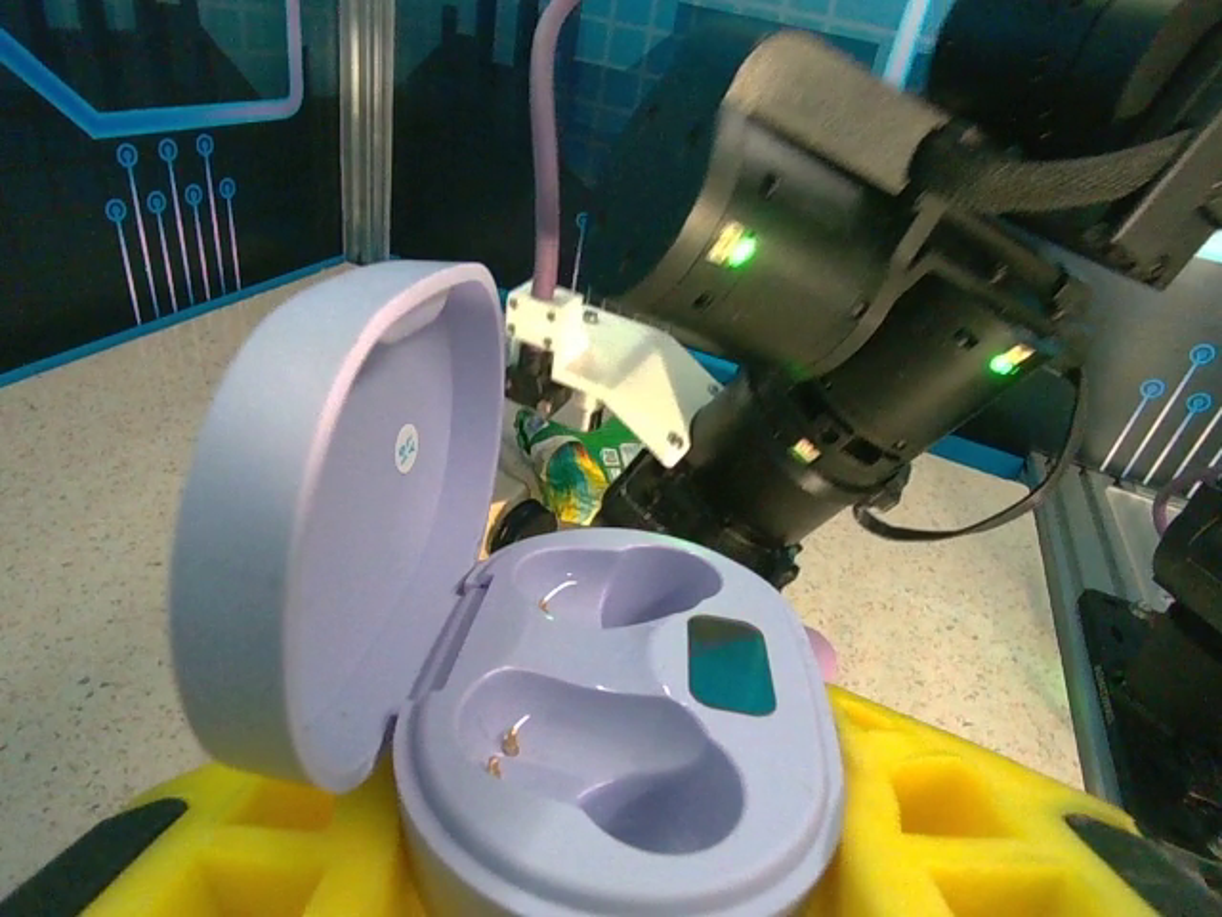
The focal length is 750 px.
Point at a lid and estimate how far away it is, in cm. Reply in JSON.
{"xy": [333, 516], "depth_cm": 6.6}
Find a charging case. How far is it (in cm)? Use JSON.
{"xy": [596, 702], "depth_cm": 6.8}
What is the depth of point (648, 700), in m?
0.07
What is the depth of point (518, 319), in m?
0.25
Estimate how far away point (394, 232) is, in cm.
84.6
